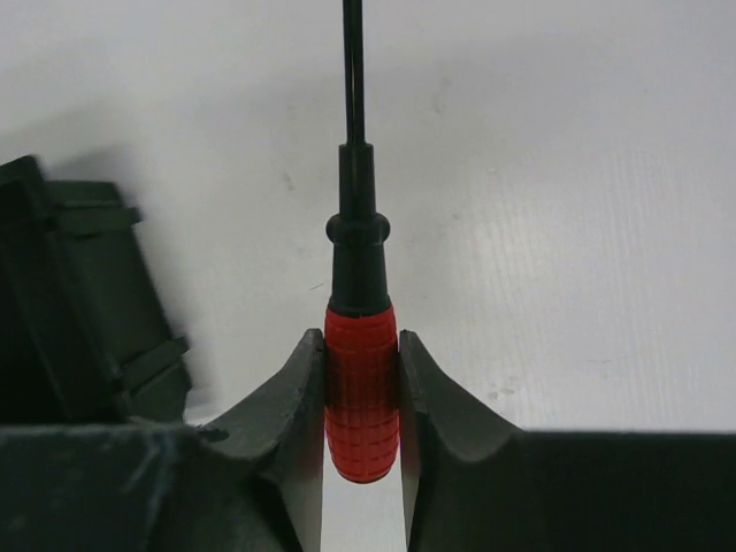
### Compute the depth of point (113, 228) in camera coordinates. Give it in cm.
It's roughly 29.6 cm from the lens.

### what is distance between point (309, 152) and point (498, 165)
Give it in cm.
I'd say 11.4 cm.

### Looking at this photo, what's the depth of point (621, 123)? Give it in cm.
I'd say 28.5 cm.

